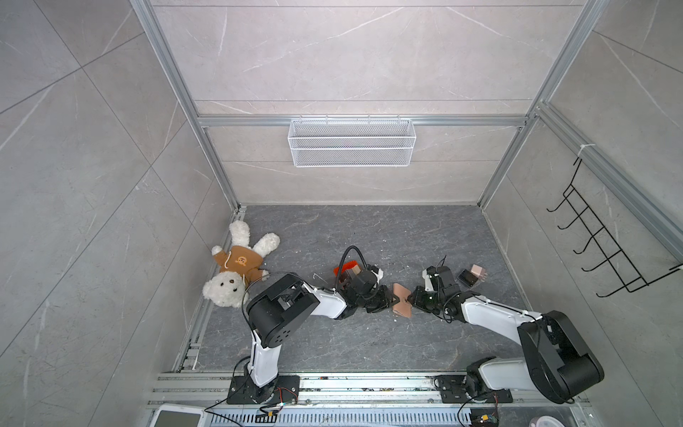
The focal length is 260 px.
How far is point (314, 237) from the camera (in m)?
1.112
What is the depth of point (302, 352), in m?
0.819
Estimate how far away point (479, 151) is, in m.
1.065
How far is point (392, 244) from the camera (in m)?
1.086
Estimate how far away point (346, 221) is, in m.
1.172
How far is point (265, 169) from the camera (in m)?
1.114
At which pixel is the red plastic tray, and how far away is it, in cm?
(348, 266), 97.9 cm
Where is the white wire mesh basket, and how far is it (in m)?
(396, 151), 1.005 m
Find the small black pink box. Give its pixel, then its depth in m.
(469, 278), 0.960 m
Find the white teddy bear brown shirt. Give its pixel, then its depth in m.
(244, 268), 0.931 m
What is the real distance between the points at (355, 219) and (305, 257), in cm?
29.2
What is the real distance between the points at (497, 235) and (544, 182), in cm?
33.5
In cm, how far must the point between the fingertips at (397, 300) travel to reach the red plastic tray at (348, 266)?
21.8
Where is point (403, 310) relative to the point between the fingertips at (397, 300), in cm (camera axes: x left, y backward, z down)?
-2.0, -0.4, 3.5
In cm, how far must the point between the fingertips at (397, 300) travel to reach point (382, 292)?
10.6
